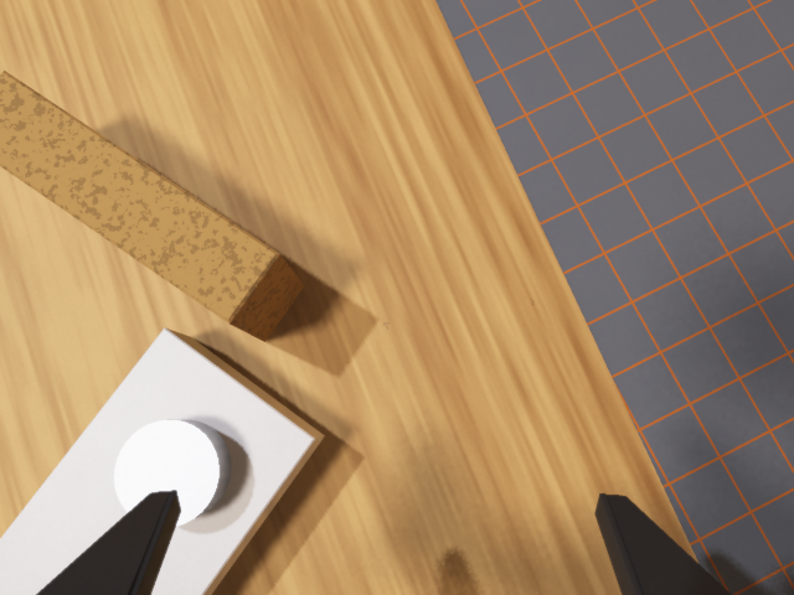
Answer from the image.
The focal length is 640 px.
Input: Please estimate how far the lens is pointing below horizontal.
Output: 80 deg.
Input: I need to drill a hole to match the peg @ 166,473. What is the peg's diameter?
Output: 2.7 cm.
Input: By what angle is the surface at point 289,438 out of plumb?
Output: 90 deg.
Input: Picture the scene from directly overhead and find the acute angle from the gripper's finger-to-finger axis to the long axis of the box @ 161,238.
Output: 33 deg.
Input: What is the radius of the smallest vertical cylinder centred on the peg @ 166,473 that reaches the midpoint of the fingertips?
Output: 5.9 cm.
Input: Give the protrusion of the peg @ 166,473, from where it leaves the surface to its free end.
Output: 1.2 cm.
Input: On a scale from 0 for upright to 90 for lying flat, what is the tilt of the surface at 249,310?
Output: 0 deg.
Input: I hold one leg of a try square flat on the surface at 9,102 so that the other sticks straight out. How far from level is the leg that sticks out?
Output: 90 deg.
